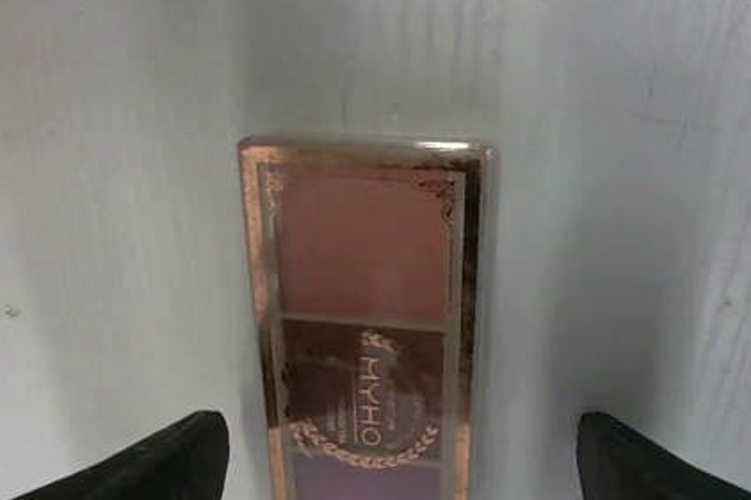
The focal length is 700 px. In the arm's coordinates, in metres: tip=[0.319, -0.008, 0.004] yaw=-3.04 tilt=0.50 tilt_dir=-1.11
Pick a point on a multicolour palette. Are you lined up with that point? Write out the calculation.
Multicolour palette: at (363, 230)
Spot straight below the gripper: (407, 420)
Gap right in the image ≈ -0.008 m
Gap up in the image ≈ 0.043 m
Image right, in the arm's axes = (cos(yaw), sin(yaw)) = (cos(-3.04), sin(-3.04)) = (-0.995, -0.101)
Image up, in the arm's axes = (-sin(yaw), cos(yaw)) = (0.101, -0.995)
Move = gap right * image right + gap up * image up = -0.008 * (-0.995, -0.101) + 0.043 * (0.101, -0.995) = (0.012, -0.042) m
New position = tip + move = (0.319, -0.008) + (0.012, -0.042) = (0.331, -0.050) m
Length of the move = sqrt(0.012^2 + (-0.042)^2) = 0.044 m
Lined up (within 0.02 m)? 0.044 >= 0.02, so no
